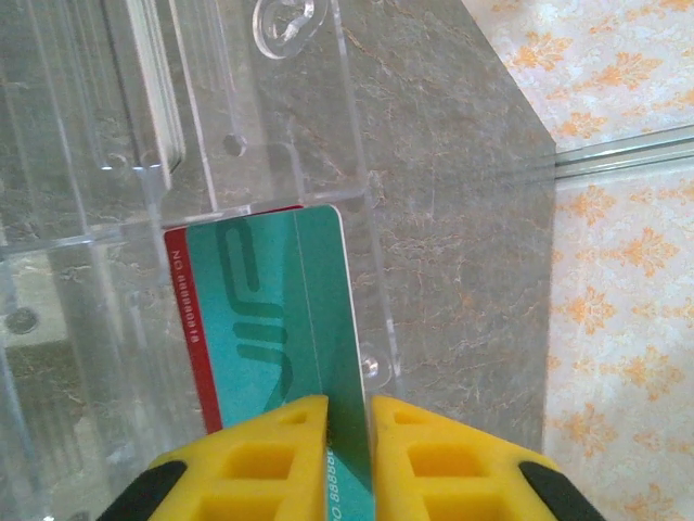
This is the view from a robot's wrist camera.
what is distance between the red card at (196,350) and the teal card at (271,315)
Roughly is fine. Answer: 3 centimetres
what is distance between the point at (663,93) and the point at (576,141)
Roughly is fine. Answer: 11 centimetres
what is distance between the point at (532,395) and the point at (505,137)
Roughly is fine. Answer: 28 centimetres
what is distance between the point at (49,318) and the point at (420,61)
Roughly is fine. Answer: 29 centimetres
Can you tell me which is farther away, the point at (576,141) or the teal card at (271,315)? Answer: the point at (576,141)
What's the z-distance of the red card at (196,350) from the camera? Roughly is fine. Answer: 11 centimetres
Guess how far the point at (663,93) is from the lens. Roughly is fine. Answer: 46 centimetres
